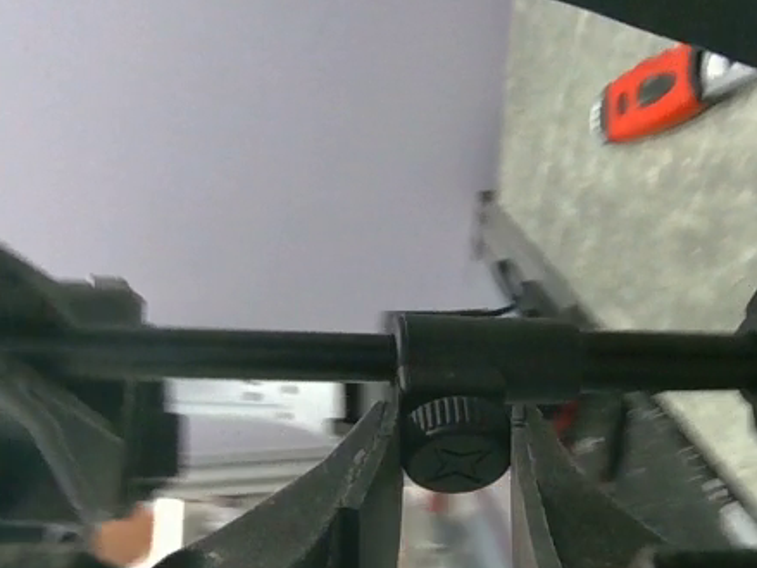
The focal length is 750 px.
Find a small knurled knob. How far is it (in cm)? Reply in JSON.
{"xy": [456, 427], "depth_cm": 13.5}
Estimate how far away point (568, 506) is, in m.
0.091
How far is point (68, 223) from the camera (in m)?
0.675
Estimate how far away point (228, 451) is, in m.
0.803
